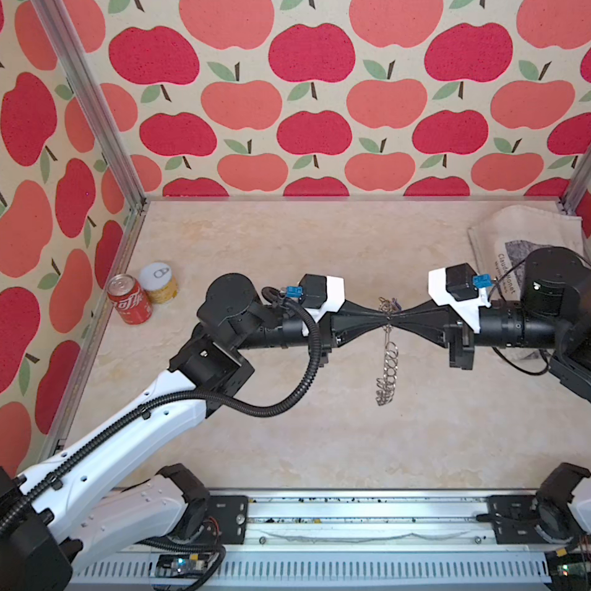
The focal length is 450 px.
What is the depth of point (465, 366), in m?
0.55
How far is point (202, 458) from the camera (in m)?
0.83
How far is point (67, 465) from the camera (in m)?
0.43
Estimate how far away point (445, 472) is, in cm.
80.2
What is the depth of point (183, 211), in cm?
123.1
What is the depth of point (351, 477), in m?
0.80
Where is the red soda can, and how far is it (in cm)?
(132, 302), 93.1 cm
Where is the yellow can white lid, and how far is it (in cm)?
(157, 278), 101.2 cm
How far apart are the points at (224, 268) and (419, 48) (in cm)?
66.7
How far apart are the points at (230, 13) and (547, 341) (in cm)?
83.7
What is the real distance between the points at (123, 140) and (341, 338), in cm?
85.3
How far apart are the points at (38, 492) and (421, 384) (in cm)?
67.2
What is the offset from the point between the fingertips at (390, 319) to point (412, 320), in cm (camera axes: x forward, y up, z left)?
-2.5, 0.4, -2.3
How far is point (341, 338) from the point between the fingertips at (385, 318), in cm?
6.4
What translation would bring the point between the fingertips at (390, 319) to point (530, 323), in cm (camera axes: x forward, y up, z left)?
-6.6, 0.7, -15.1
